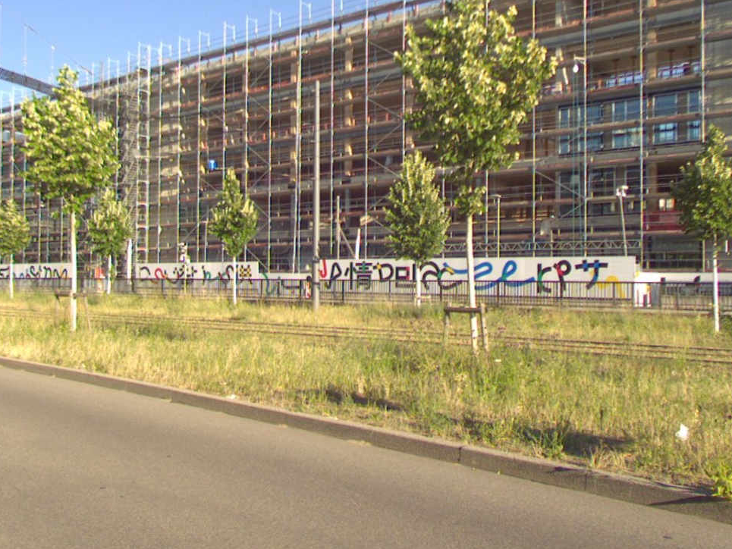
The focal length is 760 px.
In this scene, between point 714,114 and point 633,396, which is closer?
point 633,396

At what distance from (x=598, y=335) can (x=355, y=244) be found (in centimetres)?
3259

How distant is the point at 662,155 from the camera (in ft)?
144

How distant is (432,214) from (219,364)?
60.2 feet

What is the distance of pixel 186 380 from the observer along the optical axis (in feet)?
31.4

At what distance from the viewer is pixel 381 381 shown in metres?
9.55

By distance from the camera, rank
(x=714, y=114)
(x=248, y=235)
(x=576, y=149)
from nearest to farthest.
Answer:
(x=248, y=235)
(x=714, y=114)
(x=576, y=149)

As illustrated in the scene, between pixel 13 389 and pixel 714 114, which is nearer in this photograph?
pixel 13 389

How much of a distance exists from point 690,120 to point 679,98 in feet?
6.74

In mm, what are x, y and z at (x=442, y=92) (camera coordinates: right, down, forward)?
(1039, -2437, 10513)

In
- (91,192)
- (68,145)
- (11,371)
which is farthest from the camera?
(91,192)

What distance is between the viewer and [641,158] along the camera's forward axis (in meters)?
44.5

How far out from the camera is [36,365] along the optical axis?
11.4m

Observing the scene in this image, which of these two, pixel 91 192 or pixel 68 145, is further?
pixel 91 192

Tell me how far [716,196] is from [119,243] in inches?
1155

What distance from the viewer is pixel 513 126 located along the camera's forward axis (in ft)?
33.3

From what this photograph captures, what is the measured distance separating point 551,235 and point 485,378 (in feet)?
122

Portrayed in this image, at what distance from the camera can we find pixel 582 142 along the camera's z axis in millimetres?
47221

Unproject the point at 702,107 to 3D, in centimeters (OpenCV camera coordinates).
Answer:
(1818, -885, 4251)

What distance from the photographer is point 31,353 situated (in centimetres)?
1285

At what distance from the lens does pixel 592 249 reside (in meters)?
45.5

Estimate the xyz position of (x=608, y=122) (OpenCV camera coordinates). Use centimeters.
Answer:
(1409, -865, 4532)

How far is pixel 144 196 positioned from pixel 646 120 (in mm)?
45145
